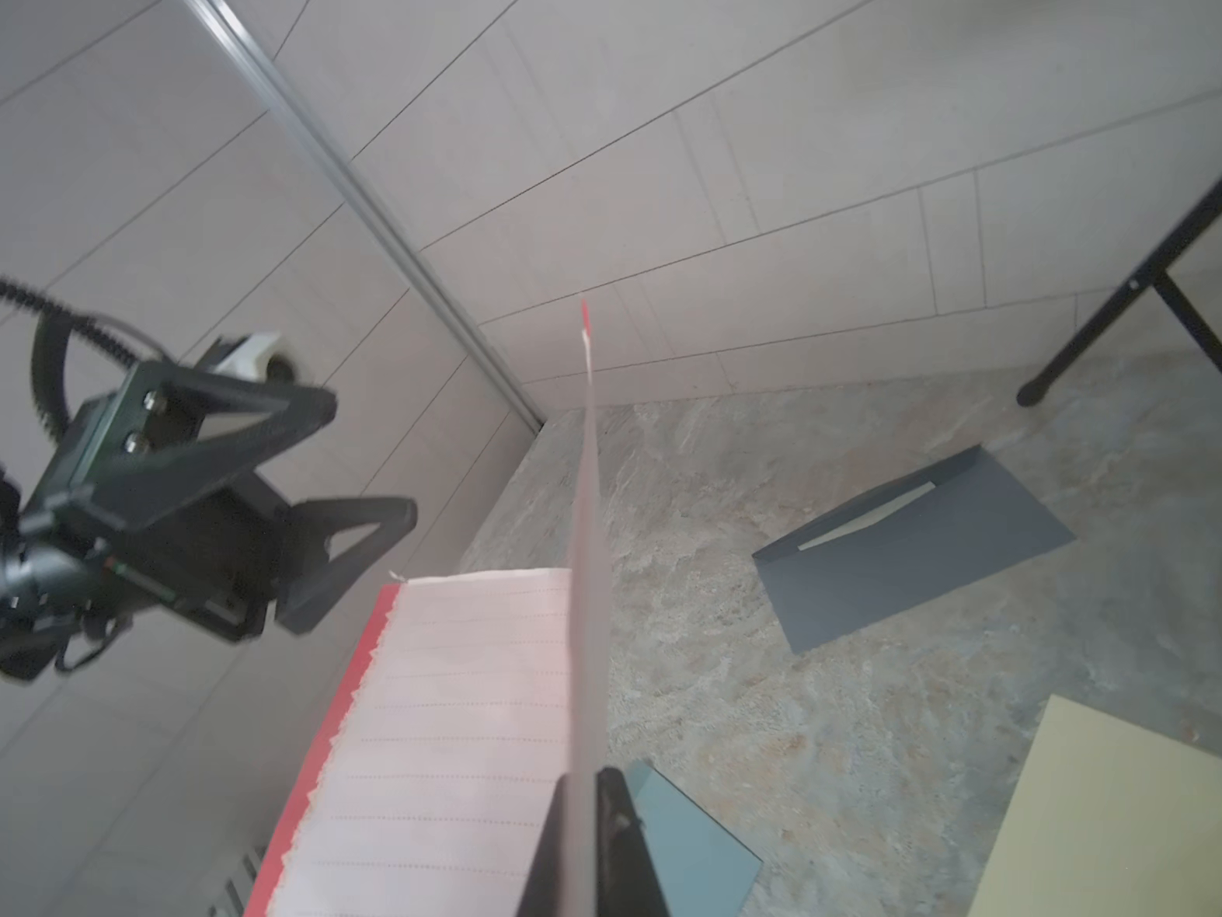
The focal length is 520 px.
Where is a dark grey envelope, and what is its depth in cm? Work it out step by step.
Position in the image: (974, 526)
Endpoints: (886, 484), (933, 598)
Span in the image = √((933 − 886)² + (598 − 484)²) = 123 px
True span ≈ 11.0 cm
Distance = focal length × true span ÷ span in the image = 520 × 11.0 ÷ 123 = 46.5 cm
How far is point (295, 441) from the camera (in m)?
0.20
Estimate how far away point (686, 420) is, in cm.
72.8
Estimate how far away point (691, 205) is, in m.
0.53
